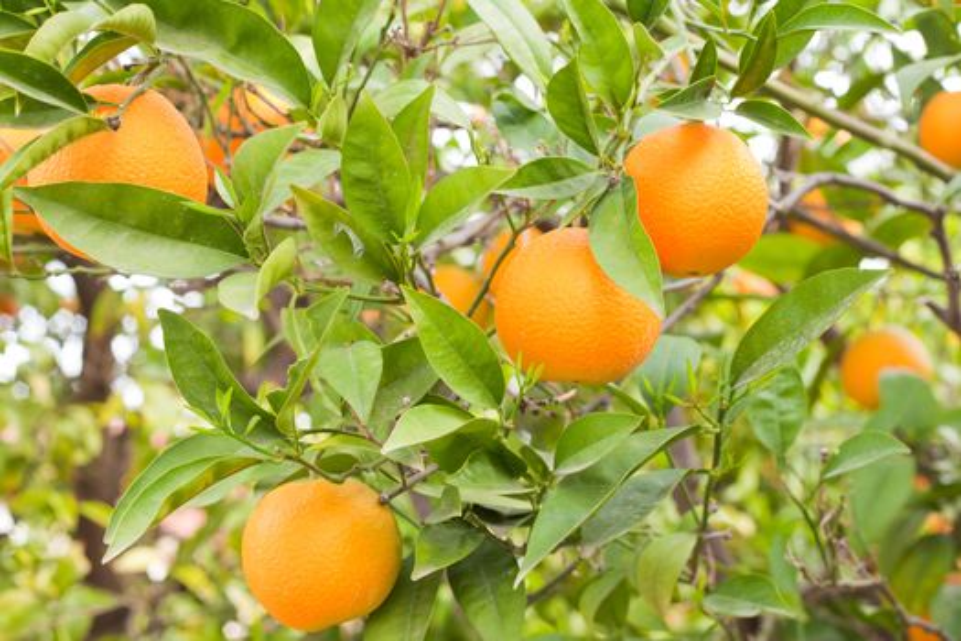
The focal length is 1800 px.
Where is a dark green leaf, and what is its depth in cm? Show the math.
Pixel: (797, 321)
Opposite edges: (731, 374), (885, 271)
Apparent span = √((885 - 731)² + (374 - 271)²) = 185 px
True span ≈ 8.5 cm
Distance = focal length × true span / apparent span = 1800 × 8.5 / 185 = 82.7 cm
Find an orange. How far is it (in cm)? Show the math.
Pixel: (130, 151)
Opposite edges: (28, 174), (194, 136)
Apparent span = √((194 - 28)² + (174 - 136)²) = 170 px
True span ≈ 7.4 cm
Distance = focal length × true span / apparent span = 1800 × 7.4 / 170 = 78.4 cm
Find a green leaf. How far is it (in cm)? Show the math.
Pixel: (138, 228)
Opposite edges: (17, 196), (246, 257)
Apparent span = √((246 - 17)² + (257 - 196)²) = 237 px
True span ≈ 10.2 cm
Distance = focal length × true span / apparent span = 1800 × 10.2 / 237 = 77.5 cm
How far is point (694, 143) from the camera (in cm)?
79.2
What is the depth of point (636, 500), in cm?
86.1
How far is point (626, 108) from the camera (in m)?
0.792
